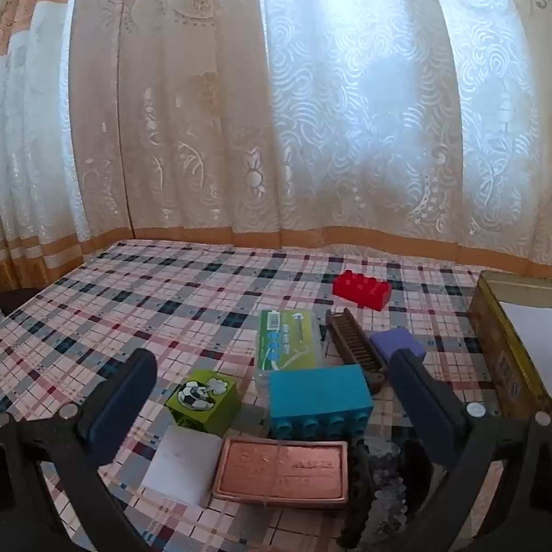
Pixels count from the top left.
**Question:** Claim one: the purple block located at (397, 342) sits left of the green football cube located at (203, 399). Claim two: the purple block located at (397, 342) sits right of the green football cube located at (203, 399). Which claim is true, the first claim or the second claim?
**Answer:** the second claim

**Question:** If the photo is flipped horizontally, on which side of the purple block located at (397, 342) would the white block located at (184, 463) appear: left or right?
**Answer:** right

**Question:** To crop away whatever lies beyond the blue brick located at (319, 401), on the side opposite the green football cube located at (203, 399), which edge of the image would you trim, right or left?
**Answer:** right

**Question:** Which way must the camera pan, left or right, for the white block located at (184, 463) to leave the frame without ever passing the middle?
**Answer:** right

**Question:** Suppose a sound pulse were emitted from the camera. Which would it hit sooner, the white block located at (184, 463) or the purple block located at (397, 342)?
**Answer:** the white block

